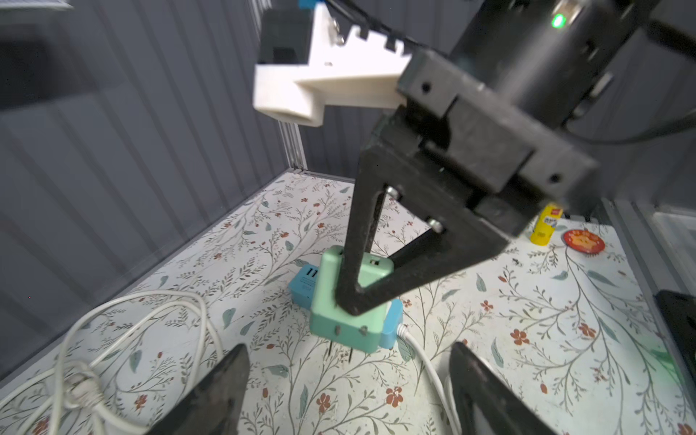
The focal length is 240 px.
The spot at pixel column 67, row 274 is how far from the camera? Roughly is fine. 38 cm.
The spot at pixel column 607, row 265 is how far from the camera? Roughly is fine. 35 cm.
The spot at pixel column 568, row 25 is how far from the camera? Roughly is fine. 8 cm.
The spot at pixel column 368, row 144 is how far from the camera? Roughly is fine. 9 cm.
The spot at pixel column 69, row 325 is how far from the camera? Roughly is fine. 39 cm.
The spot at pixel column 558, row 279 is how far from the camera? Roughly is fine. 34 cm.
